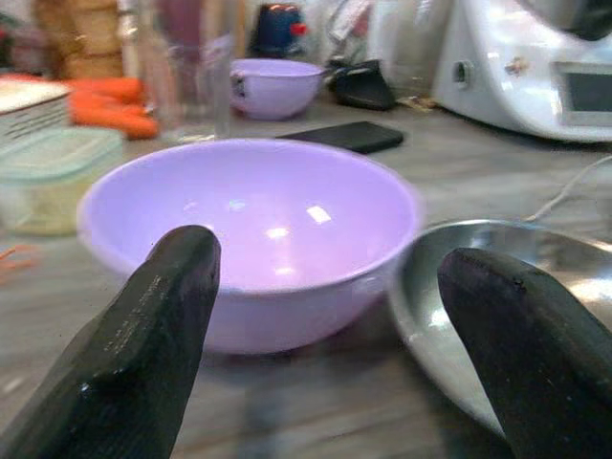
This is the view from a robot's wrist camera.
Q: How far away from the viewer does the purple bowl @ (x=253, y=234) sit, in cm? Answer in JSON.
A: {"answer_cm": 21.8}
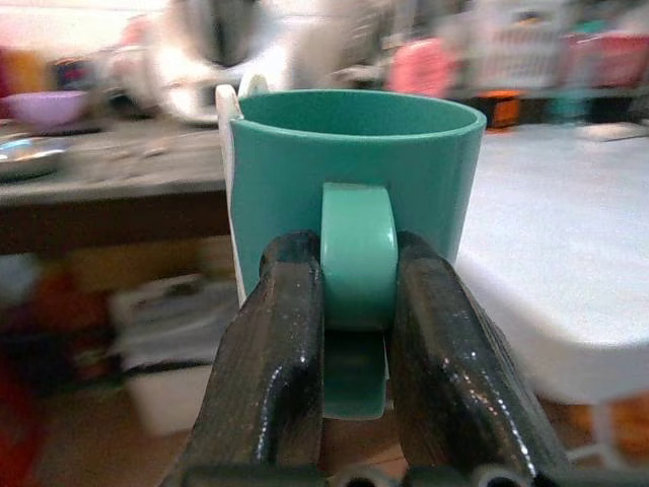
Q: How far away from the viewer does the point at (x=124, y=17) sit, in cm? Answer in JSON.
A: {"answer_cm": 104.9}
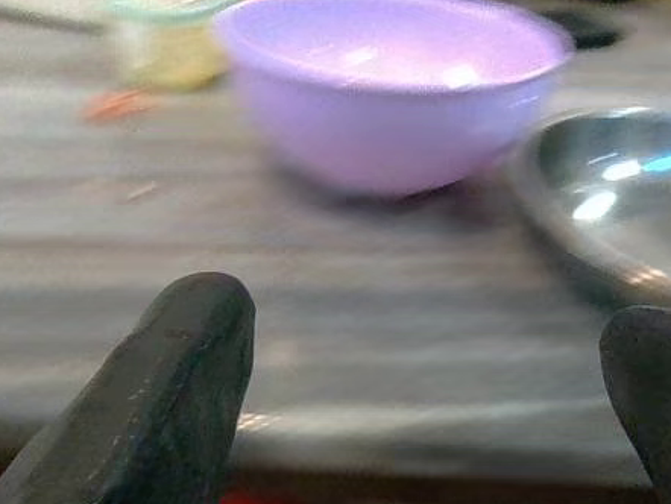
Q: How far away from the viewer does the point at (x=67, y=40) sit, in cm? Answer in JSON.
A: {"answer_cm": 40.6}
